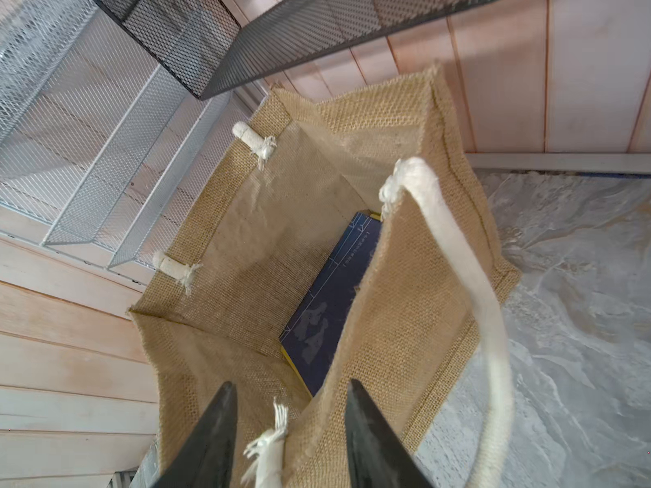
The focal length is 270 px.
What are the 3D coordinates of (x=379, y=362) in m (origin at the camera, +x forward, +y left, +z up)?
(0.194, -0.035, -0.075)

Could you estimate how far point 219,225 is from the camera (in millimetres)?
258

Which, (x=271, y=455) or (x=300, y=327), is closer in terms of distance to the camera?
(x=271, y=455)

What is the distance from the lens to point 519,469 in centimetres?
24.2

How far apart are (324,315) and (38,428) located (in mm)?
512

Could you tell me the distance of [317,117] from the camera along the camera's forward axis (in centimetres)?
21.2

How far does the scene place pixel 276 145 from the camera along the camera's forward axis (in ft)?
0.85

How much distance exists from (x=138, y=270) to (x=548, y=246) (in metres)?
0.56

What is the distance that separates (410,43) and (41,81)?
1.467 ft

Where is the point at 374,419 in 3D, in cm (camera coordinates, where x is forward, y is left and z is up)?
(7.6, -1.3, -4.4)

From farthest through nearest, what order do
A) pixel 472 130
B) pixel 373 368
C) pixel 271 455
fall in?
pixel 472 130 > pixel 373 368 > pixel 271 455

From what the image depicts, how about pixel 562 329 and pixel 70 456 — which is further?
pixel 70 456

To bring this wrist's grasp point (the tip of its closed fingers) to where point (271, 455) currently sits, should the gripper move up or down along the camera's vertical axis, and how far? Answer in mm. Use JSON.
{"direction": "down", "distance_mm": 34}

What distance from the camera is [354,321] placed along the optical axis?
0.436 ft

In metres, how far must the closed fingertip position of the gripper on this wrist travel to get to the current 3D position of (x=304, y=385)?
0.23

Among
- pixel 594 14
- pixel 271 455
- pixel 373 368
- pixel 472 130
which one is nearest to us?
pixel 271 455

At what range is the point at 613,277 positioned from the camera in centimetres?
26.3

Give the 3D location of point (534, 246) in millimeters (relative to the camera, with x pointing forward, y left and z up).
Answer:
(303, -207, -2)

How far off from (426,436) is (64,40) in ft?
1.91

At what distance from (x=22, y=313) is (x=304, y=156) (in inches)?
18.15

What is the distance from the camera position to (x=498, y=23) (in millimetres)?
273

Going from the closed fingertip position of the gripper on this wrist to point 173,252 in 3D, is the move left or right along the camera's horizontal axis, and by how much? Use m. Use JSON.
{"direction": "left", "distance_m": 0.129}

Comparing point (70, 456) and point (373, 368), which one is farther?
point (70, 456)

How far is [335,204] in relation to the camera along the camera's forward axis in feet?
1.08

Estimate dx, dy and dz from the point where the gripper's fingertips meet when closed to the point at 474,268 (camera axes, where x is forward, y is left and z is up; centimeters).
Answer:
(3.9, -7.8, 3.9)

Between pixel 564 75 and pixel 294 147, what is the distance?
26.2 centimetres

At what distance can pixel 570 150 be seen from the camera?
340mm
